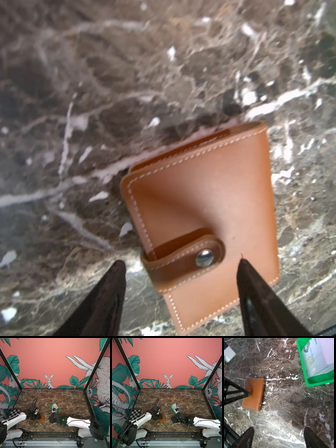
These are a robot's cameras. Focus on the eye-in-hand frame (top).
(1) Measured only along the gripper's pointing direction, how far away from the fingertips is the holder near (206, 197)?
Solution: Looks like 0.6 in.
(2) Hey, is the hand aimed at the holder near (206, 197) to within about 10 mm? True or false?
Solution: False.
